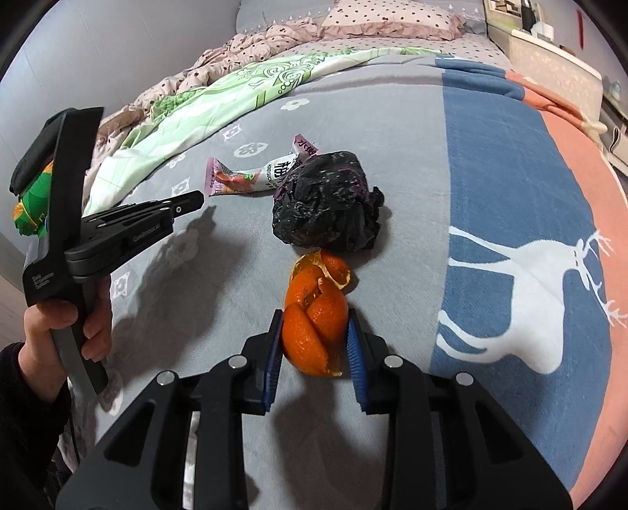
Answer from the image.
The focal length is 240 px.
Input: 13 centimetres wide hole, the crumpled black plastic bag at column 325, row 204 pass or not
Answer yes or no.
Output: yes
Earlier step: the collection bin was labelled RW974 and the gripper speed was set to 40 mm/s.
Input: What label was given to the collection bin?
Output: RW974
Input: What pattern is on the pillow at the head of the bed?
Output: The pillow has dark spots on a pale pink background.
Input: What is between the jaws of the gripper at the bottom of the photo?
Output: Orange citrus peel or peeled fruit
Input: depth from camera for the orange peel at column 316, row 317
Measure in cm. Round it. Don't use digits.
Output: ten centimetres
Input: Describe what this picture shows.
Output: A gripper reaches over a bed toward an orange citrus peel or fruit, with a crumpled black plastic bag and a snack wrapper behind it and a hand holding another black device at the left.
